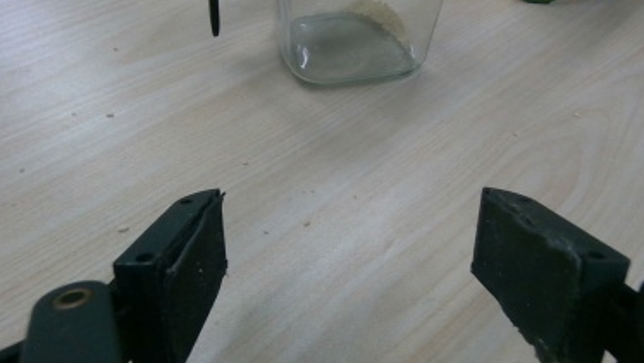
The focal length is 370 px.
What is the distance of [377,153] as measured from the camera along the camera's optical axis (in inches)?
6.47

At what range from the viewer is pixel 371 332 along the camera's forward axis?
4.70 inches

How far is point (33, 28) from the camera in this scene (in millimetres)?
203

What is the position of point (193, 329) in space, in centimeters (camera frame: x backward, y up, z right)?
(-7.5, -3.0, -2.6)

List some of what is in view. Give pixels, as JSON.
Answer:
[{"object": "square clear glass jar", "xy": [353, 30]}]

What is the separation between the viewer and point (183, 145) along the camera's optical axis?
0.530 ft

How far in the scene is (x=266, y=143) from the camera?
16.5cm

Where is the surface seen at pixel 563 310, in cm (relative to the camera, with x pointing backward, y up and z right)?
(-6.7, -2.3, 4.4)

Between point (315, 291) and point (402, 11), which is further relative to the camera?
point (402, 11)

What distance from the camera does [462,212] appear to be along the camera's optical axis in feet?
0.487

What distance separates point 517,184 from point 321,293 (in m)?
0.096

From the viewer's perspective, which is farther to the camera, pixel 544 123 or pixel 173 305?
pixel 544 123

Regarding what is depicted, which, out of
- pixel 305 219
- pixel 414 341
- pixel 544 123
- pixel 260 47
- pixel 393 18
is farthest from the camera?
pixel 393 18

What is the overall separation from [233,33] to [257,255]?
0.455ft

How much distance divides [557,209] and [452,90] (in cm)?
7.6

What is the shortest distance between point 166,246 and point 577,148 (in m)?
0.180

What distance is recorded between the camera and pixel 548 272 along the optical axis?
0.071 m

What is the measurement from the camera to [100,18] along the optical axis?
214 millimetres
